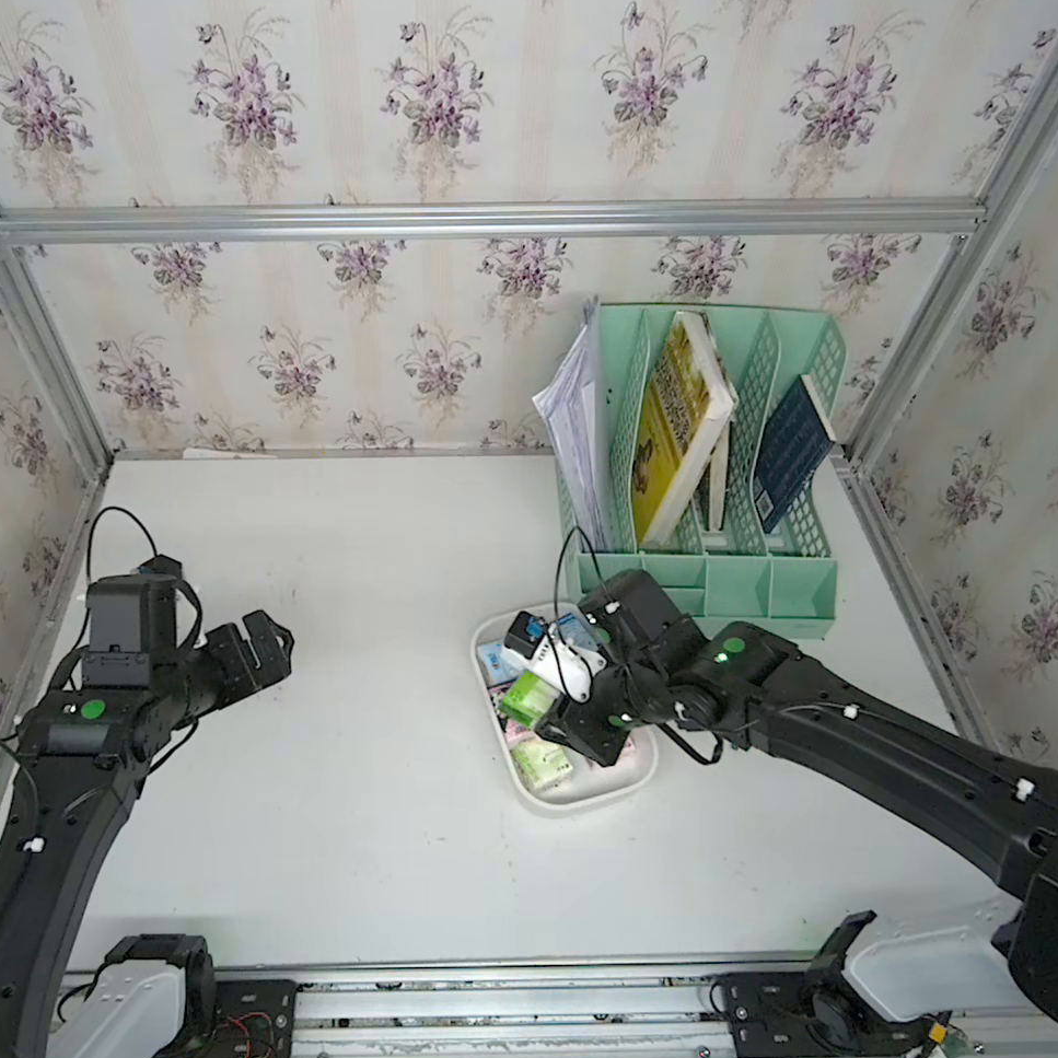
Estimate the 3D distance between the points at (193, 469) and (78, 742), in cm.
78.2
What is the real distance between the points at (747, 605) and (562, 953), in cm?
48.3
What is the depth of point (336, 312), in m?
1.087
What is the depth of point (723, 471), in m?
1.033
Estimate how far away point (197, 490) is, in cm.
124.7
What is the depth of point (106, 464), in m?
1.242
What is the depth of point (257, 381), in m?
1.172
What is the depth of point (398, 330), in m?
1.114
